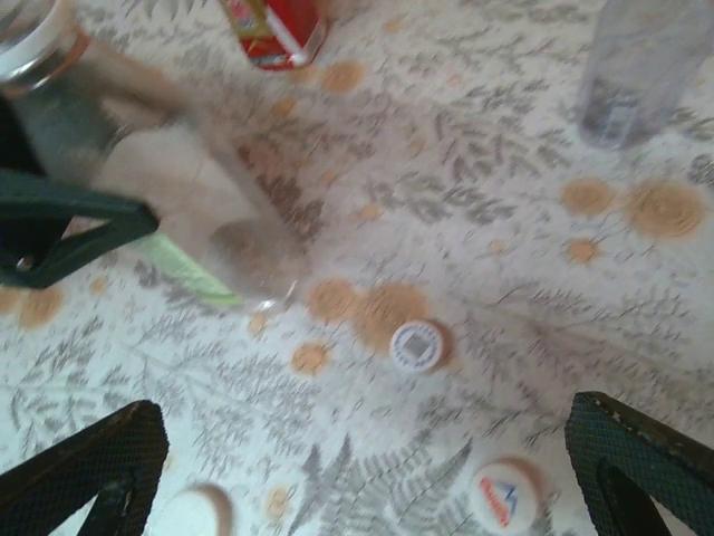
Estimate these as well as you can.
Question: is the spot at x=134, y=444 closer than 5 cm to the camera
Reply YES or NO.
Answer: NO.

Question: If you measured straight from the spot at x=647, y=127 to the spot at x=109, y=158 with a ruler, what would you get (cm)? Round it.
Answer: 29

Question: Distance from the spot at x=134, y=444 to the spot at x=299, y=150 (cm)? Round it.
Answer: 29

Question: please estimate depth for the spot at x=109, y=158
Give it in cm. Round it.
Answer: 18

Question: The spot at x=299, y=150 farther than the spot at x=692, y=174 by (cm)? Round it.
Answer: 8

